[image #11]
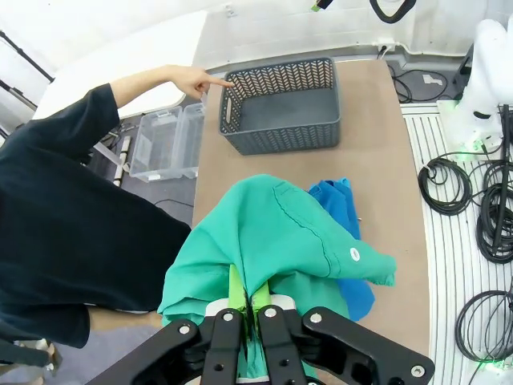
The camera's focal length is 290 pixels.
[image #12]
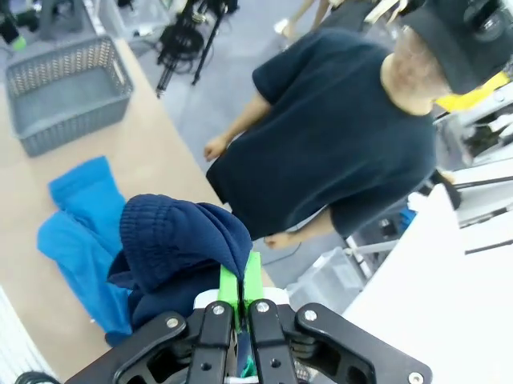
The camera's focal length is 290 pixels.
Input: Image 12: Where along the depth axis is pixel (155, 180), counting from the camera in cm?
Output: Around 70.3 cm.
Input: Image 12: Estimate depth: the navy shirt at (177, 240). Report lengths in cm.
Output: Looks like 13.8 cm.
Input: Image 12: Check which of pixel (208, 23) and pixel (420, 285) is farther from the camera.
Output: Pixel (208, 23) is further.
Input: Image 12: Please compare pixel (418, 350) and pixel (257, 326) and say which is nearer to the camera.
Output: pixel (257, 326)
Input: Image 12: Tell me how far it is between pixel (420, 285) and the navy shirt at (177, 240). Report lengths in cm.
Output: approx 131.6 cm
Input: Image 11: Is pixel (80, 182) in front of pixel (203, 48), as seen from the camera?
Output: yes
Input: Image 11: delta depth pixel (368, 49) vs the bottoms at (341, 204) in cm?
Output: 121.8 cm behind.
